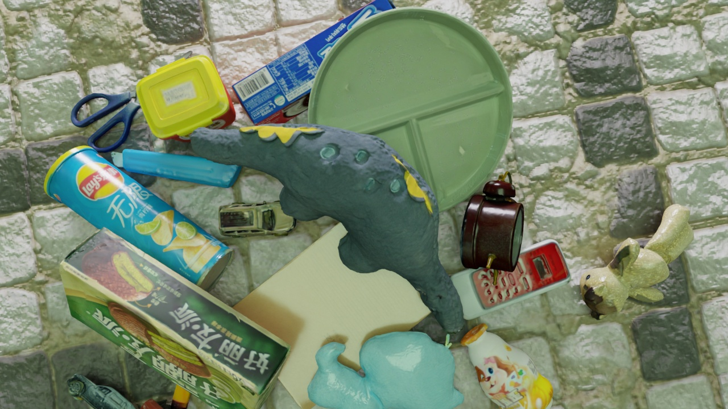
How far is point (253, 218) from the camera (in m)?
0.59
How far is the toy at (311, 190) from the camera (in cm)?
54.0
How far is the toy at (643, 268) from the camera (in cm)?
58.0
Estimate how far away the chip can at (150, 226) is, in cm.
59.1
